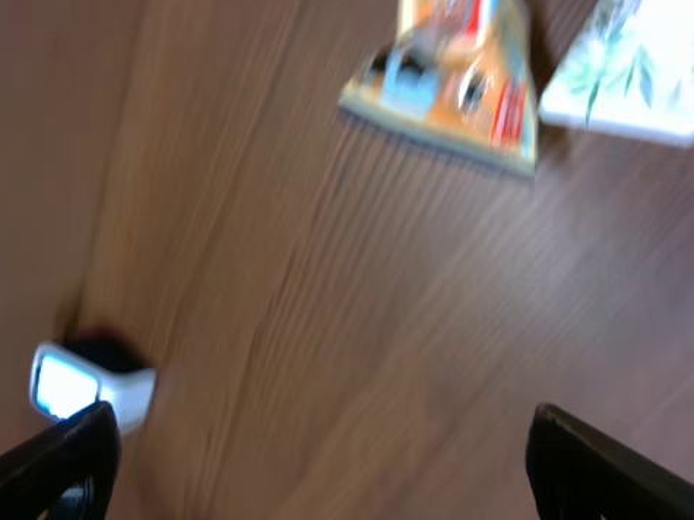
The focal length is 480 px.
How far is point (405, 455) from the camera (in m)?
0.42
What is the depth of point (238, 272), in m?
0.48
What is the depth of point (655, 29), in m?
0.25
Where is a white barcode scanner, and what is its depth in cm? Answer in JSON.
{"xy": [88, 371], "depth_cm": 54.2}
